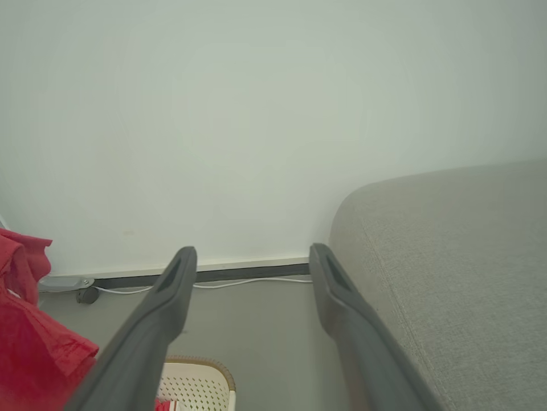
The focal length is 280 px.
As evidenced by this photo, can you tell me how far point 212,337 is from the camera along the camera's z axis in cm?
69.1

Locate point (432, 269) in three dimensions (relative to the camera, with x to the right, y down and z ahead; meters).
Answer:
(0.174, 0.070, 0.319)

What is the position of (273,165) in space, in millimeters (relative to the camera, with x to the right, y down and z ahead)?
(-3, -100, 712)

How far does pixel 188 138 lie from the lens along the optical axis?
2.231 ft

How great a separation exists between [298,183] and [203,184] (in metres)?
0.25

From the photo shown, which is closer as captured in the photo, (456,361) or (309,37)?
(456,361)

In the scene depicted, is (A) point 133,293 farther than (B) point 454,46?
Yes

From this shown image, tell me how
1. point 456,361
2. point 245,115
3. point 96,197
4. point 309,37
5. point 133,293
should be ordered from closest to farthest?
point 456,361 → point 309,37 → point 245,115 → point 96,197 → point 133,293

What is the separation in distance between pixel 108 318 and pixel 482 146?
3.605 ft

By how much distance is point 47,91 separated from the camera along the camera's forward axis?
0.62m

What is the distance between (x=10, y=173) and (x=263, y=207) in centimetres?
71.7

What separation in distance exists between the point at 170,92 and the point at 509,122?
2.473ft

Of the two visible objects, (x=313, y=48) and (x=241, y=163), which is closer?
(x=313, y=48)

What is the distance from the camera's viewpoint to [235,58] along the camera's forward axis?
60.1 cm

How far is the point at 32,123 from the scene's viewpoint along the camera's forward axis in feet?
2.15

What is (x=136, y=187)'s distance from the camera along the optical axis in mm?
741

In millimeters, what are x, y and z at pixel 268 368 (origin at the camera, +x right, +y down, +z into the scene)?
(-12, 365, 603)

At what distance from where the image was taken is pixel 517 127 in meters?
0.66

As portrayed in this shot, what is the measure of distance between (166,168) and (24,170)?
0.41 m

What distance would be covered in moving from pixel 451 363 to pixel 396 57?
1.874 ft

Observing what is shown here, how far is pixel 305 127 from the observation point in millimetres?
668

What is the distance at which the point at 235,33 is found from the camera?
57.9 centimetres

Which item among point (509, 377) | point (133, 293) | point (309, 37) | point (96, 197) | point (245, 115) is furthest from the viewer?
point (133, 293)
